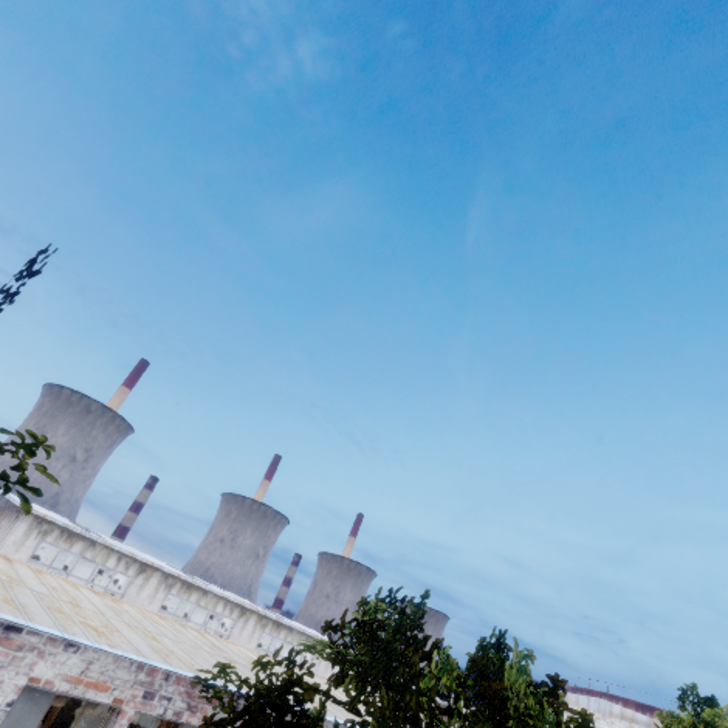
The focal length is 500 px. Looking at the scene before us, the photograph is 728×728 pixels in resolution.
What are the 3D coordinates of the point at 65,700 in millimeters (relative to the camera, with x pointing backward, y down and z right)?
(-15813, 10610, -9247)

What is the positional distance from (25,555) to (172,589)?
27.9 ft

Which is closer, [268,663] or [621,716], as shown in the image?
[268,663]

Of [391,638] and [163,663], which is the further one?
[163,663]

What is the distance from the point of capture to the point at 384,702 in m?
5.95

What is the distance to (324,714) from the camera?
22.5 ft

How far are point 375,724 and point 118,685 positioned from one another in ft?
18.6

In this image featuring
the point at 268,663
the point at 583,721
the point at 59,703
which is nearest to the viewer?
the point at 583,721

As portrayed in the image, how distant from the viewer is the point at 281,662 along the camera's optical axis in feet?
24.8

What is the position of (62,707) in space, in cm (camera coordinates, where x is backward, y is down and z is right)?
(-1573, 1075, -930)

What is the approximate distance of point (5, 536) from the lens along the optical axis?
88.0 ft

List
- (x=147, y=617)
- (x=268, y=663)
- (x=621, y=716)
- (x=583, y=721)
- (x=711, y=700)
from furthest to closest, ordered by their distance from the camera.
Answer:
(x=621, y=716) > (x=711, y=700) > (x=147, y=617) > (x=268, y=663) > (x=583, y=721)

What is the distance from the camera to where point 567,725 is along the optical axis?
651 centimetres

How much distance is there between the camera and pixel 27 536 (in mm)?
26920

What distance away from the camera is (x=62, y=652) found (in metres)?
8.43

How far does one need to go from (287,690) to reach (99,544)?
27.6 metres

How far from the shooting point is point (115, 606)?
13.1 meters

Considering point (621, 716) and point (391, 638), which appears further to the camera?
point (621, 716)

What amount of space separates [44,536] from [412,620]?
2706 centimetres

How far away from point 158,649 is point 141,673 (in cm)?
141

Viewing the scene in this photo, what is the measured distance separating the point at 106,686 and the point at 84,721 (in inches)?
928

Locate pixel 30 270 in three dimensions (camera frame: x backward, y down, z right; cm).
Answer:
(-343, -60, -217)

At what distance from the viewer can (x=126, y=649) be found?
9297 mm
